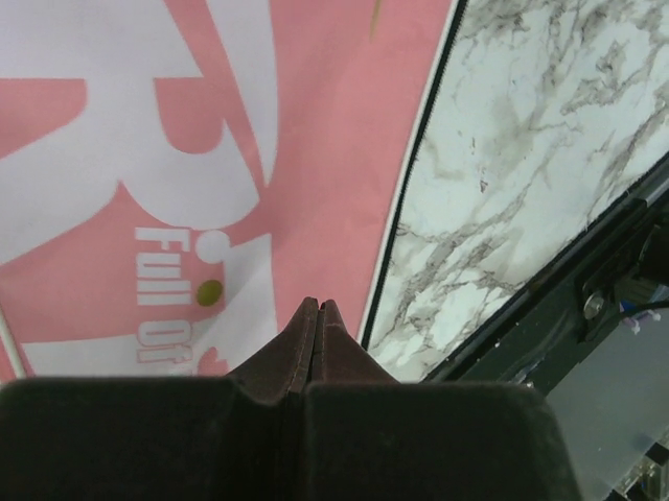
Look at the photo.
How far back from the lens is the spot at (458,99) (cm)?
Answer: About 23.2 centimeters.
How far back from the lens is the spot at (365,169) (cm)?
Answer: About 20.5 centimeters.
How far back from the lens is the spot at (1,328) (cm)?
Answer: About 15.0 centimeters.
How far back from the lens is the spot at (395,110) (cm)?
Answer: About 20.2 centimeters.
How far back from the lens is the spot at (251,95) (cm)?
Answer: About 16.2 centimeters.
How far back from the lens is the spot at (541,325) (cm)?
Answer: About 36.7 centimeters.
